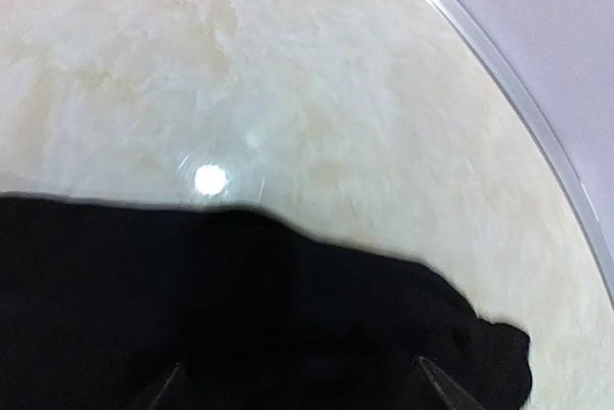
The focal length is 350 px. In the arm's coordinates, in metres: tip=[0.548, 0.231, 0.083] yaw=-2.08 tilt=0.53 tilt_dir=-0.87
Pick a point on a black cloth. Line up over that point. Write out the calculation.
Black cloth: at (297, 334)
Going straight down, the gripper lands at: (275, 333)
Offset right in the image: about 0.010 m
Offset up in the image: about -0.001 m
Image right, in the arm's axes = (cos(yaw), sin(yaw)) = (cos(-2.08), sin(-2.08)) = (-0.487, -0.873)
Image up, in the arm's axes = (-sin(yaw), cos(yaw)) = (0.873, -0.487)
Move = offset right * image right + offset up * image up = 0.010 * (-0.487, -0.873) + (-0.001) * (0.873, -0.487) = (-0.006, -0.008) m
Target = tip + move = (0.548, 0.231) + (-0.006, -0.008) = (0.542, 0.223) m
Distance to move = sqrt((-0.006)^2 + (-0.008)^2) = 0.010 m
Already lined up (within 0.02 m)? 0.010 < 0.02, so yes
